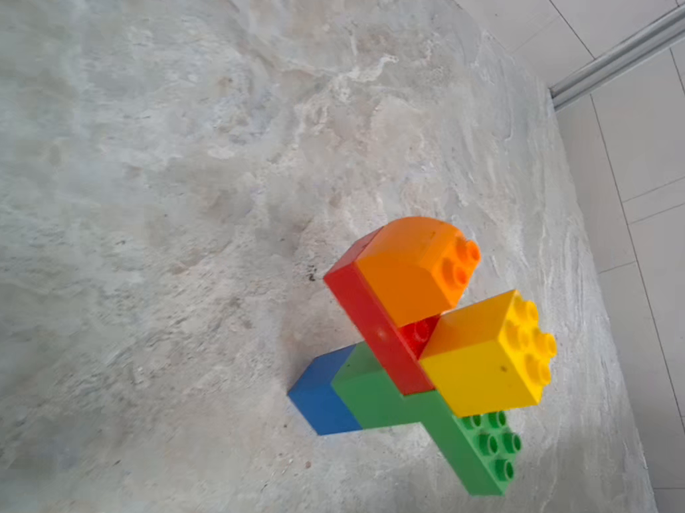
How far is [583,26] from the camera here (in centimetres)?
69.6

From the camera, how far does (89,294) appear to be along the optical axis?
19.5 cm

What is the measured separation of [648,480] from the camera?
580 millimetres

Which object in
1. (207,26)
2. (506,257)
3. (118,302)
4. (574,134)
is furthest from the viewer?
(574,134)

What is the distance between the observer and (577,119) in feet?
2.645

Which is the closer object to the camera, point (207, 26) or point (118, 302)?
point (118, 302)

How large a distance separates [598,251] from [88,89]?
0.764 m

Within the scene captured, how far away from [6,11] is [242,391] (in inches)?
7.57

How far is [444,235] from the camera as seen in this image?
0.551 feet

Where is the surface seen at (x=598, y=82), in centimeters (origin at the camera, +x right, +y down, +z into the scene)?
(44.0, -27.3, 77.6)

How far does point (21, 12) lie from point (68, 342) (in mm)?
144

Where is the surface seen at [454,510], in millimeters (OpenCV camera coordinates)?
(80, 172, 301)

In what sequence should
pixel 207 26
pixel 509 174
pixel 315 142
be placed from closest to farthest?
pixel 207 26 < pixel 315 142 < pixel 509 174

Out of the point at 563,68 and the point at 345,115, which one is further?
the point at 563,68

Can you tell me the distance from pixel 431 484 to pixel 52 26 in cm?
32.5

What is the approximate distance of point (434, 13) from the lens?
1.770 feet

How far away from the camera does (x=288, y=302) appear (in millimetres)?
265

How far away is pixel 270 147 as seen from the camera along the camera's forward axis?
0.969ft

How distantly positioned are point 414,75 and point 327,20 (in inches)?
4.45

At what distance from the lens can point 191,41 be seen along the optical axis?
0.280 m

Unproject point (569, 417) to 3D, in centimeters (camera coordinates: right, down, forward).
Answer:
(25.3, 16.9, 47.1)

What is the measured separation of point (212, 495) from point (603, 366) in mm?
571

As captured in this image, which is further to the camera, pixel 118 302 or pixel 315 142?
pixel 315 142
